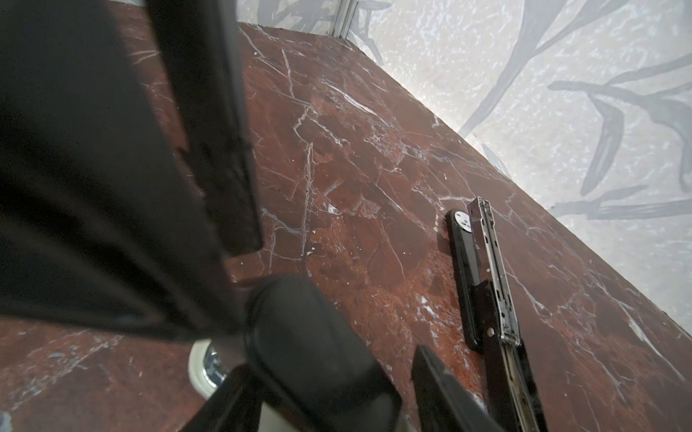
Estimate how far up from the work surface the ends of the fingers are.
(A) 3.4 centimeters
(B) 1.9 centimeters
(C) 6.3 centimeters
C
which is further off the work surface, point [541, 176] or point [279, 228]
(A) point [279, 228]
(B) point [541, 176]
B
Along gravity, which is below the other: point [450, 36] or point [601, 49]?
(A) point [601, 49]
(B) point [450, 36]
B
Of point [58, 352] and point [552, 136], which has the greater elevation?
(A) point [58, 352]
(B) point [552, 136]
B
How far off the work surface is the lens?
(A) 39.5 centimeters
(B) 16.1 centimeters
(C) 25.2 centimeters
B
